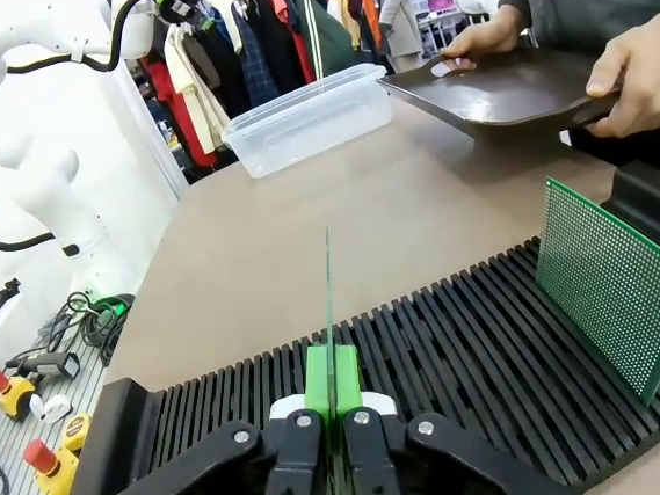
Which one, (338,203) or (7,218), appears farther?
(7,218)

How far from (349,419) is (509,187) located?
1.192 ft

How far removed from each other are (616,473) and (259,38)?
6.418 ft

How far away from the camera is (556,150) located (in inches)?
17.32

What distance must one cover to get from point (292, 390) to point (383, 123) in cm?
61.1

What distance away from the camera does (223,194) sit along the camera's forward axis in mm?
781

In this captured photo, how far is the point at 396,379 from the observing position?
0.245 meters

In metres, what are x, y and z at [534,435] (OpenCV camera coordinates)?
(0.099, 0.091, 0.172)

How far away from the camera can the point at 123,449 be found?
0.789 ft

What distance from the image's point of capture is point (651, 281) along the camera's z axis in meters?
0.149

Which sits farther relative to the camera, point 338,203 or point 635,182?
point 338,203

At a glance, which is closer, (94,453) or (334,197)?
(94,453)

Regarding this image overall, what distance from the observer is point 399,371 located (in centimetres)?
24.3

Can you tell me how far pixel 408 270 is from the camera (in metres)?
0.358

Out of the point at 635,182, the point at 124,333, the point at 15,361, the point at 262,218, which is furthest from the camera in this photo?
the point at 15,361

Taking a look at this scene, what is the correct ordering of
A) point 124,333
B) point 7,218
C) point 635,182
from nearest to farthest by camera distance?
1. point 635,182
2. point 124,333
3. point 7,218

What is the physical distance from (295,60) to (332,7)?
239.8 centimetres

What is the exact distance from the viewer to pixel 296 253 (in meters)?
0.467

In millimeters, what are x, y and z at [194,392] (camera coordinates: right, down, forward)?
(-102, 109, 292)

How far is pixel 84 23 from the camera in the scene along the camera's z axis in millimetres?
700

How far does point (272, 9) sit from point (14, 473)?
191.0 cm

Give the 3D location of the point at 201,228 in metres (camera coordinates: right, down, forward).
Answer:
(-0.210, -0.031, 0.663)

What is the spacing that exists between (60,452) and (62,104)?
1756mm
